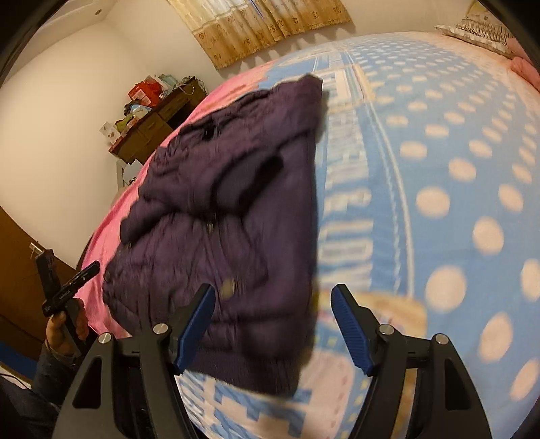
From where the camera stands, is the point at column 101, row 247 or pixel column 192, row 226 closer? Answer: pixel column 192, row 226
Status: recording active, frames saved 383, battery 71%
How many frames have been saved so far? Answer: So far, 383 frames have been saved.
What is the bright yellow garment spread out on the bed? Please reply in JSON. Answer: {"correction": "The garment on the bed is not bright yellow; it is dark purple.", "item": "a dark purple knitted-looking garment"}
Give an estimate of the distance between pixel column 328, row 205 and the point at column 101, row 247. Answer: 0.614m
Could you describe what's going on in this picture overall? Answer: A dark garment is laid out on a bed covered with a patterned sheet. Black gripper fingers reach in from the bottom edge, and another black gripper and a hand show at the left. A small wooden piece of furniture with things on top stands beyond the bed.
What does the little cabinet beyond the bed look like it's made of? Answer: Wood
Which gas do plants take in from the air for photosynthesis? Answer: Carbon dioxide
